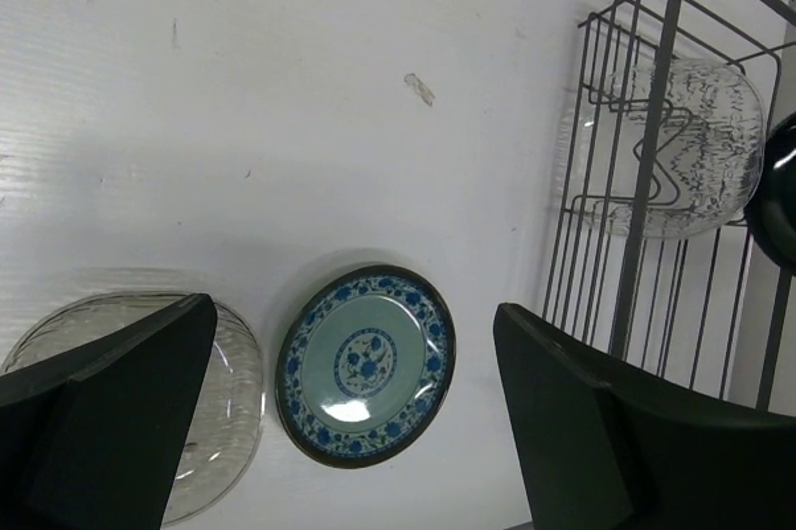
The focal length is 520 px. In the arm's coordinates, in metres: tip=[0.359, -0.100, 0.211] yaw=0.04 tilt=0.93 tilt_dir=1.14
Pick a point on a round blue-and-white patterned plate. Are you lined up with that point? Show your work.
Round blue-and-white patterned plate: at (365, 368)
Spot straight below the gripper: (194, 252)
Error right in the picture ≈ 0.121 m
Error up in the picture ≈ -0.091 m
Picture right, in the arm's axes = (cos(yaw), sin(yaw)) = (cos(0.04), sin(0.04)) = (0.999, 0.040)
Picture up, in the arm's axes = (-sin(yaw), cos(yaw)) = (-0.040, 0.999)
Move = error right · picture right + error up · picture up = 0.121 · (0.999, 0.040) + (-0.091) · (-0.040, 0.999) = (0.125, -0.086) m
Goal = tip + move = (0.359, -0.100) + (0.125, -0.086) = (0.484, -0.186) m
Length of the move = √(0.125² + (-0.086)²) = 0.152 m
Lined up (within 0.02 m)? 0.152 ≥ 0.02, so no
